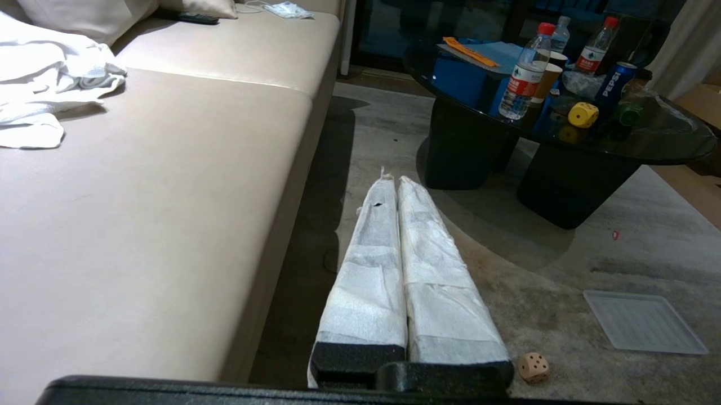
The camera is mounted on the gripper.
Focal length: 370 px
### Guess how far pixel <506, 191> is from the lens.
1.43 meters.

### What's the camera depth reading for pixel <632, 93>?
1.08 meters.

### How far from the camera would you say pixel <685, 64> is?
2.02 meters.

### Distance of pixel <265, 367> from the lens?
0.77 meters.

### Depth estimate for pixel <688, 177>, please.
1.81 meters.

### Find the distance between pixel <153, 217> and the camera.
0.45 meters.

